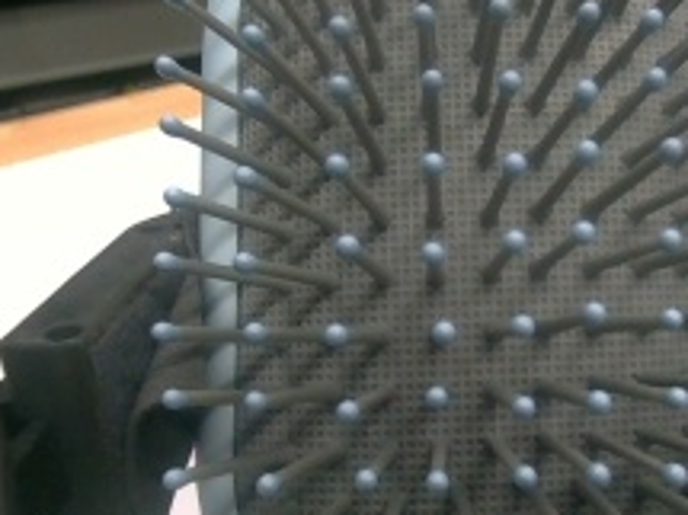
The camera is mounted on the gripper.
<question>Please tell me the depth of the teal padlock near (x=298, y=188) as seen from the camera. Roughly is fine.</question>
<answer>I can't tell, because I don't see any teal padlock.</answer>
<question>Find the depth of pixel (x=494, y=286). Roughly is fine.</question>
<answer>Pixel (x=494, y=286) has a depth from the camera of 9 cm.</answer>
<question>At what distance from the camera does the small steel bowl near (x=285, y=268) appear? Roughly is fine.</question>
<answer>The camera can't see the small steel bowl from here.</answer>
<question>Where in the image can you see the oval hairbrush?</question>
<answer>(x=475, y=318)</answer>
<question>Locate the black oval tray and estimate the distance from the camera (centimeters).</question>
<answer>I don't see the black oval tray anywhere in the frame.</answer>
